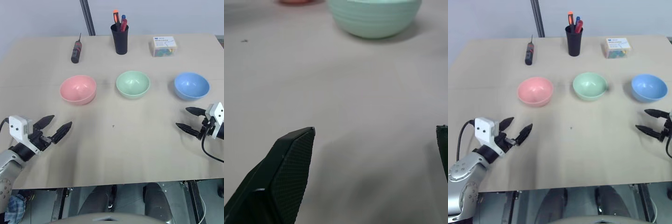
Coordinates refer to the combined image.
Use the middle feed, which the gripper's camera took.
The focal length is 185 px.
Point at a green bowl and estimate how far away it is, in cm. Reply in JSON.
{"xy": [375, 16], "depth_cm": 19.8}
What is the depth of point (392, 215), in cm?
10.1
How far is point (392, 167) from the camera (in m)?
0.119
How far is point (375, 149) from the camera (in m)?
0.128
